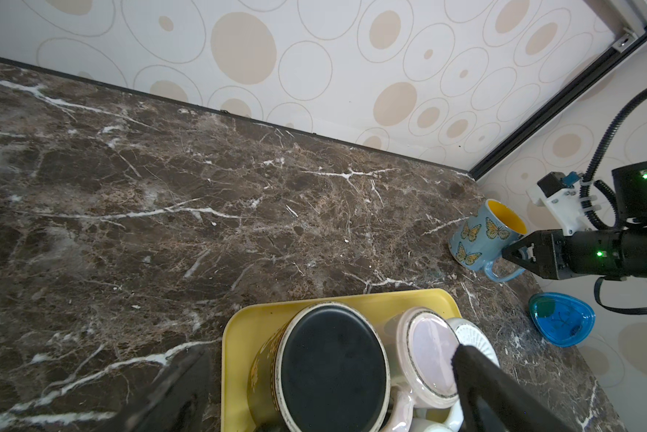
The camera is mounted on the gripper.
In a depth map where nearer surfaces are rendered brighter, which of the white ceramic mug @ 419,338 or the blue-glazed ceramic mug @ 495,227 would appear brighter? Format: JSON
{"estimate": "the white ceramic mug"}
Would turning the camera left reduce the error in centring the blue-glazed ceramic mug @ 495,227? Format: JSON
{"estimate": "no"}
